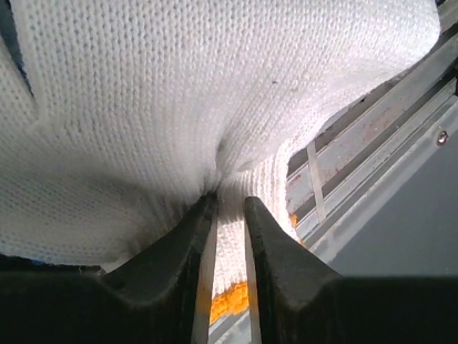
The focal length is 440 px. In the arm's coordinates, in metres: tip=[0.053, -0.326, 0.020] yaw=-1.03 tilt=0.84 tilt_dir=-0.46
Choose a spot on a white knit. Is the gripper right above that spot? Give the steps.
White knit: at (201, 19)
Where the gripper would land: (228, 204)
Gap right in the image ≈ -0.029 m
Gap up in the image ≈ 0.068 m
Image right, in the arm's axes = (cos(yaw), sin(yaw)) = (cos(-1.03), sin(-1.03)) = (0.515, -0.857)
Image up, in the arm's axes = (-sin(yaw), cos(yaw)) = (0.857, 0.515)
Move = gap right × image right + gap up × image up = -0.029 × (0.515, -0.857) + 0.068 × (0.857, 0.515) = (0.043, 0.060) m
New position = tip + move = (0.053, -0.326) + (0.043, 0.060) = (0.096, -0.266) m
Length of the move = √(0.043² + 0.060²) = 0.074 m
Lined up (within 0.02 m)? 0.074 ≥ 0.02, so no
